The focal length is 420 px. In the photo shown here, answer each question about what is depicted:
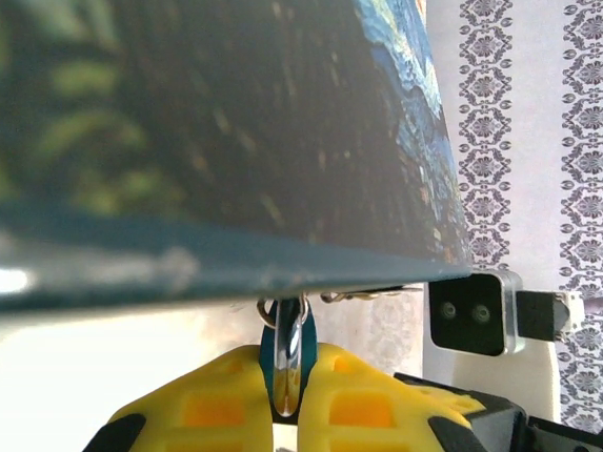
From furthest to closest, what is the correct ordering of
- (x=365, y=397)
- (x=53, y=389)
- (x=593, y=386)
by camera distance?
(x=593, y=386), (x=53, y=389), (x=365, y=397)

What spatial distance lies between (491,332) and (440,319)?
0.089 feet

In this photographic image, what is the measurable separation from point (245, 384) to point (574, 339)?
0.647m

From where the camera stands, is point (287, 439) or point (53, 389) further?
point (287, 439)

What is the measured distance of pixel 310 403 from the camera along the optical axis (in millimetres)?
68

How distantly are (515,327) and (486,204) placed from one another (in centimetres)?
45.4

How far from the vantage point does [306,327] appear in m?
0.082

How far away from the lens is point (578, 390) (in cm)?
58.2

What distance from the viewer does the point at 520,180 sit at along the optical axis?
23.65 inches

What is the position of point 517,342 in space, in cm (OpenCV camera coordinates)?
(10.5, 5.6, 20.5)

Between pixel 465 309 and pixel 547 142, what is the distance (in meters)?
0.479

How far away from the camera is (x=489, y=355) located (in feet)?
0.672

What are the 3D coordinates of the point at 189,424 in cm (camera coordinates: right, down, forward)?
(-1.8, 3.2, 6.7)

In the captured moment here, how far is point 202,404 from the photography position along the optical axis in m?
0.071

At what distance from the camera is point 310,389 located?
72 mm

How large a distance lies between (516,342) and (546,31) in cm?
55.4

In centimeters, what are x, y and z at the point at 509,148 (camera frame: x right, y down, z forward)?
(30.0, -11.2, 60.6)

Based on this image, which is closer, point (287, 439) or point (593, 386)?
point (287, 439)

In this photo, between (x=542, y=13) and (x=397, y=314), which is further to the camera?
(x=542, y=13)

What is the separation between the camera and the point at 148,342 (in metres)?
0.143

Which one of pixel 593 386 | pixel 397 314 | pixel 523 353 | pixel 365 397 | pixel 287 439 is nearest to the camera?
pixel 365 397

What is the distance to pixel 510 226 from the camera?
607mm

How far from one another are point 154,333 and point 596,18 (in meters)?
0.682
